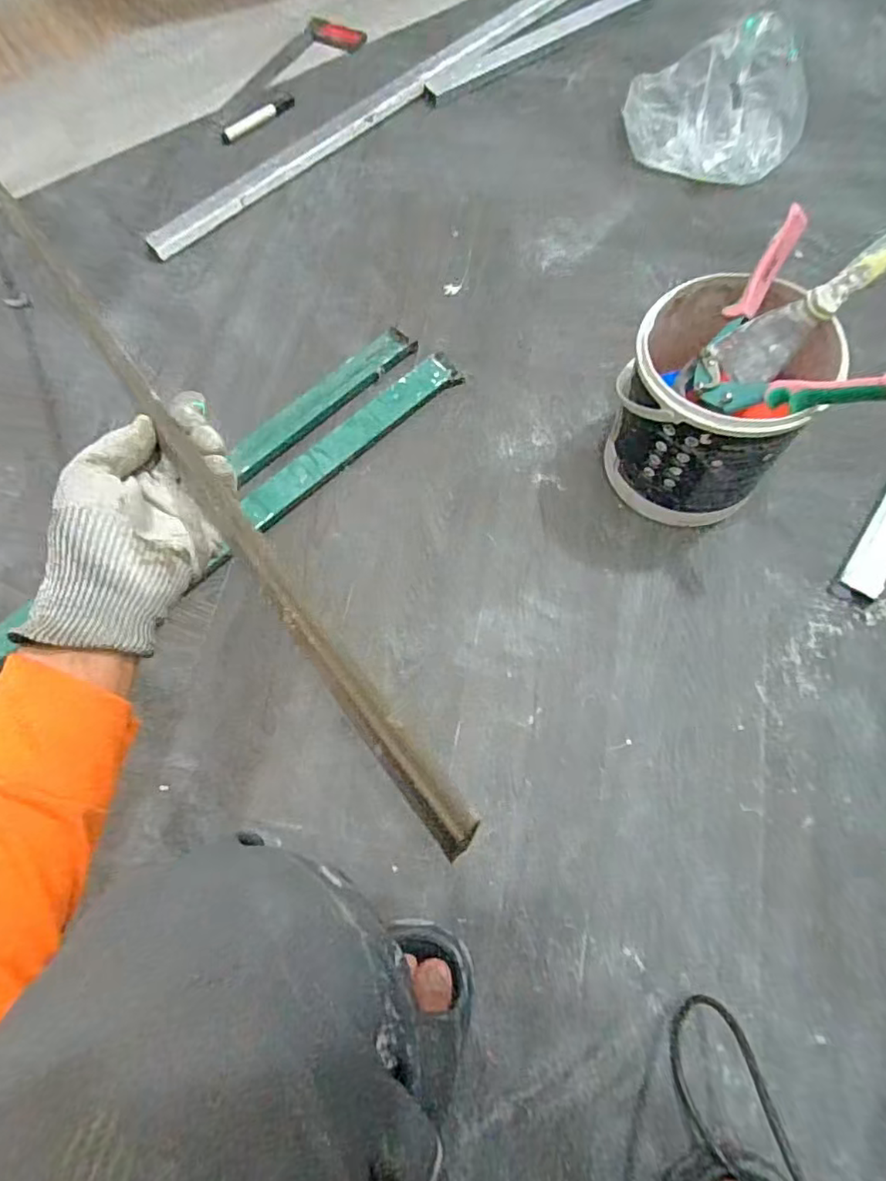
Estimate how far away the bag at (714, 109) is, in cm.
85.9
